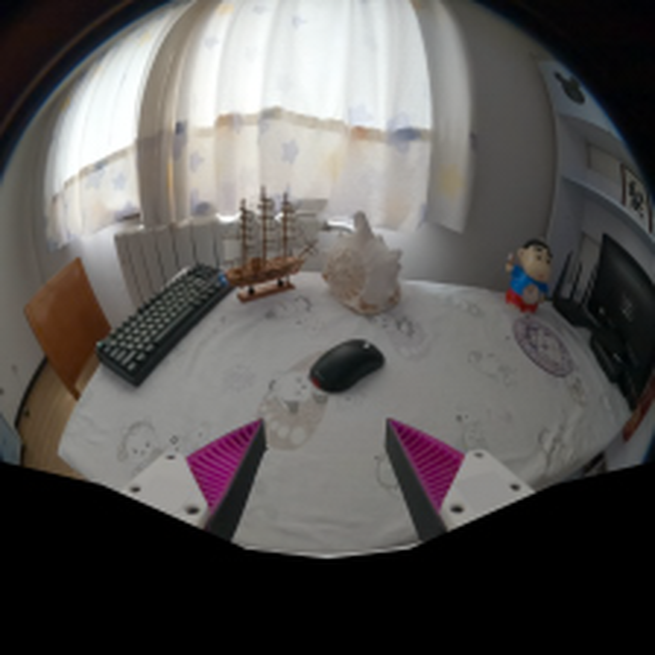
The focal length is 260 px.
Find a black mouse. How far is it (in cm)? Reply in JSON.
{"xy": [346, 364], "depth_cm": 37.0}
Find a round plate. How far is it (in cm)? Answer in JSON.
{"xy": [545, 343], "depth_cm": 48.1}
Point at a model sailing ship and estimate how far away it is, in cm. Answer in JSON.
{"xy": [270, 247], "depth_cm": 49.6}
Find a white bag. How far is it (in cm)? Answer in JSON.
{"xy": [358, 270], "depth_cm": 50.5}
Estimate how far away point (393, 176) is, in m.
0.618
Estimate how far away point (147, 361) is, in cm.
33.5
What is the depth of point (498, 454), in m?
0.270
